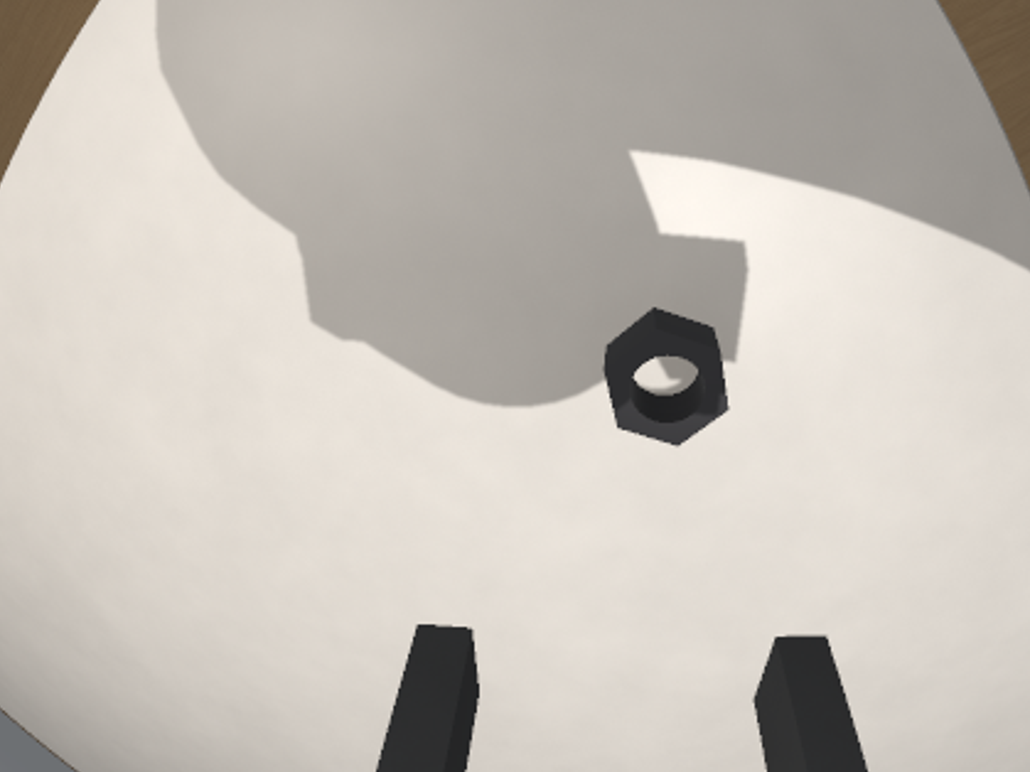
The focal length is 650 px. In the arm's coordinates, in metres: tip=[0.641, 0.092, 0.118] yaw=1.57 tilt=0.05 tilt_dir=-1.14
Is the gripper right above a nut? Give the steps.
Nut: at (677, 406)
Spot straight below the gripper: (629, 416)
Offset right in the image ≈ 0.017 m
Offset up in the image ≈ -0.001 m
Image right, in the arm's axes = (cos(yaw), sin(yaw)) = (cos(1.57), sin(1.57)) = (0.001, 1.000)
Image up, in the arm's axes = (-sin(yaw), cos(yaw)) = (-1.000, 0.001)
Move = offset right × image right + offset up × image up = 0.017 × (0.001, 1.000) + (-0.001) × (-1.000, 0.001) = (0.001, 0.017) m
Goal = tip + move = (0.641, 0.092) + (0.001, 0.017) = (0.642, 0.109) m
Length of the move = √(0.001² + 0.017²) = 0.017 m
Lined up (within 0.02 m)? 0.017 < 0.02, so yes
